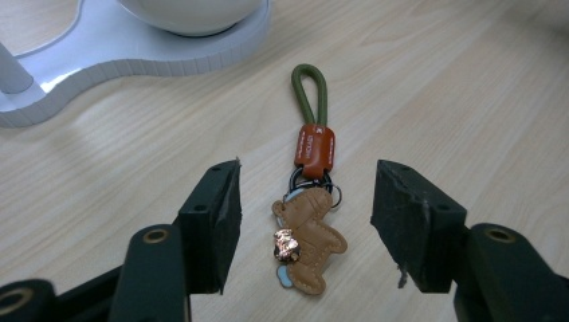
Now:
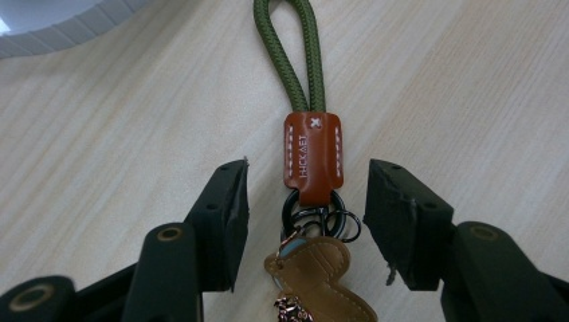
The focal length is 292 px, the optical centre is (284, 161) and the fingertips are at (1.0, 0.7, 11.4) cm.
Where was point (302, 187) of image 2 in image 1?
[306, 164]
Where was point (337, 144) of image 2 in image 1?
[331, 146]
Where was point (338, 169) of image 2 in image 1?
[330, 159]
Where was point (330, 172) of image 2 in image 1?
[325, 159]
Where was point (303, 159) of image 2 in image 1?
[309, 148]
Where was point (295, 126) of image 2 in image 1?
[307, 131]
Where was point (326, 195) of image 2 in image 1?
[321, 171]
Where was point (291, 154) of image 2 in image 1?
[301, 147]
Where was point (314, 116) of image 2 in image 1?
[319, 126]
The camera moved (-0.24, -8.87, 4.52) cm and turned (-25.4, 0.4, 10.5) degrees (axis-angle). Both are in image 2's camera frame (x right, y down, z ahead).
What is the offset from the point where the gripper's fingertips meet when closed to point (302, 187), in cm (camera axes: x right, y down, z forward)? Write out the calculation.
Same point in image 1: (306, 164)
Lens distortion: small
Corrected for the turn = (306, 164) rotated by (25.4, -0.4, -10.5) degrees = (293, 22)
Parallax in y = 22 − 187 = -165 px
Pixels from centre = 22 − 161 = -139 px
Depth = (focal length × move down − pixels from centre × move ahead) / parallax = (292 × (-8.87) − (-139) × 4.52) / (-165) = (-2590.04 − (-628.28)) / (-165) = -1961.76 / (-165) = 11.9 cm
Right of the camera = (x − centre x) × depth / focal length = (302 − 284) × 11.9 / 292 = 0.7 cm
Down from the camera = (y − centre y) × depth / focal length = (187 − 161) × 11.9 / 292 = 1.1 cm
From the fingertips = (right, down, depth) − fingertips = (0.7, 1.1, 11.9) − (1.0, 0.7, 11.4) = (-0.3, 0.4, 0.5) cm
Would closing now pinch that exact spot? yes
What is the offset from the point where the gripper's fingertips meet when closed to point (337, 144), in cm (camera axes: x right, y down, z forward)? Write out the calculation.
Same point in image 1: (331, 146)
Lens distortion: small
Corrected for the turn = (331, 146) rotated by (25.4, -0.4, -10.5) degrees = (318, -6)
Parallax in y = -6 − 144 = -150 px
Pixels from centre = -6 − 161 = -167 px
Depth = (focal length × move down − pixels from centre × move ahead) / parallax = (292 × (-8.87) − (-167) × 4.52) / (-150) = (-2590.04 − (-754.84)) / (-150) = -1835.2 / (-150) = 12.2 cm
Right of the camera = (x − centre x) × depth / focal length = (337 − 284) × 12.2 / 292 = 2.2 cm
Down from the camera = (y − centre y) × depth / focal length = (144 − 161) × 12.2 / 292 = -0.7 cm
From the fingertips = (right, down, depth) − fingertips = (2.2, -0.7, 12.2) − (1.0, 0.7, 11.4) = (1.2, -1.4, 0.8) cm
Would closing now pinch that exact spot? maybe
